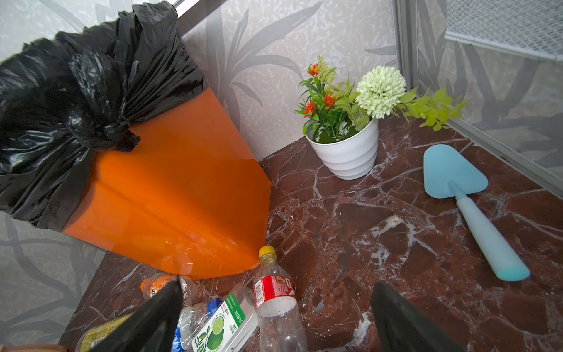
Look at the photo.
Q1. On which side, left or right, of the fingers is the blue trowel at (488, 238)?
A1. That's right.

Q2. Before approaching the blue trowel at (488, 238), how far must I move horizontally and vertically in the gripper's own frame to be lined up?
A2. Move 255 mm right and 77 mm down.

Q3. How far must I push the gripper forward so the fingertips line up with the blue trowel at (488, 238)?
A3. Looks like 114 mm.

